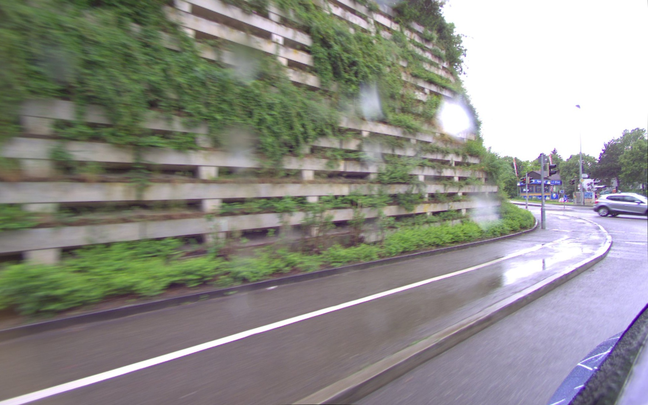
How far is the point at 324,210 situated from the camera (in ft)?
22.1

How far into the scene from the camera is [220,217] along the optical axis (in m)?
6.04

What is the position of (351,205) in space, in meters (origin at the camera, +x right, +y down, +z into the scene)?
(0.79, 0.16, 8.34)

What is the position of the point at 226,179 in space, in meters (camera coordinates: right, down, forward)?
(-1.74, -0.34, 6.29)

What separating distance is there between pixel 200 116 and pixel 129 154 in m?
1.43

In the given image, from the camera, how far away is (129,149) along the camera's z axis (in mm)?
5345

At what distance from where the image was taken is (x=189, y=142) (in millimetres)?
5952

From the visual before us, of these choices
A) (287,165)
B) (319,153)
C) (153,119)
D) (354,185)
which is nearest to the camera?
(153,119)

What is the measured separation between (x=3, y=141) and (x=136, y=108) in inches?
65.8

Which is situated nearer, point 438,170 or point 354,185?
point 354,185

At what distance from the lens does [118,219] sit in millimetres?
5032

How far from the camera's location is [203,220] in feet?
18.9

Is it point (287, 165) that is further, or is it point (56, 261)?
point (287, 165)

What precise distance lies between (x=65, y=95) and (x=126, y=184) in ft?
4.90

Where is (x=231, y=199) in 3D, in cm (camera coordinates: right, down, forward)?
(-173, 2, 656)

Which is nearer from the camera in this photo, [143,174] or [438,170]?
[143,174]

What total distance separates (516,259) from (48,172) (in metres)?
8.90

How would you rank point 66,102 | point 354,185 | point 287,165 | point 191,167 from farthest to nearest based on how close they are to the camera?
point 354,185
point 287,165
point 191,167
point 66,102

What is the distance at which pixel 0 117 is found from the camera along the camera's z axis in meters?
4.30

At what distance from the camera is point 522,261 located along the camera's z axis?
738 centimetres

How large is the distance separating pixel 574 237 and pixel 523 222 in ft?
7.63

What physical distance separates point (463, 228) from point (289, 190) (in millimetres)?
6107

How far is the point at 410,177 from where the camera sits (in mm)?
10790
